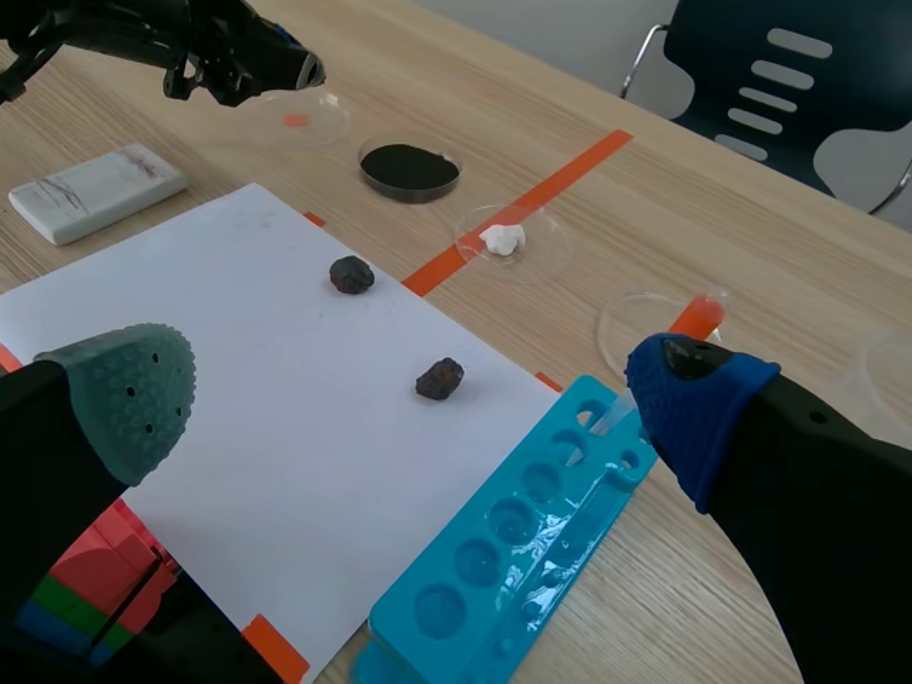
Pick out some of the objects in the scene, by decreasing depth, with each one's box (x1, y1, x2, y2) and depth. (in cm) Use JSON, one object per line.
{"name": "black chair", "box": [620, 0, 912, 195], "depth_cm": 102.6}
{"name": "clear petri dish", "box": [245, 87, 349, 150], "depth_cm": 52.6}
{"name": "black powder dish", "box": [359, 134, 462, 204], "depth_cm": 48.7}
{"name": "clear petri dish", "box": [455, 205, 574, 284], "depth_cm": 44.6}
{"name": "white lump", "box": [480, 224, 526, 256], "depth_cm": 43.0}
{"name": "clear petri dish", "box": [596, 292, 722, 378], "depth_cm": 40.8}
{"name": "clear petri dish", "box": [825, 332, 912, 449], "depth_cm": 39.3}
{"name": "dark rock", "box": [329, 255, 375, 295], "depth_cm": 37.9}
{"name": "dark rock", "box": [416, 358, 465, 400], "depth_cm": 33.5}
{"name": "white paper sheet", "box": [0, 185, 556, 683], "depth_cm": 32.0}
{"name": "blue test tube rack", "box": [351, 376, 656, 684], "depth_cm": 20.4}

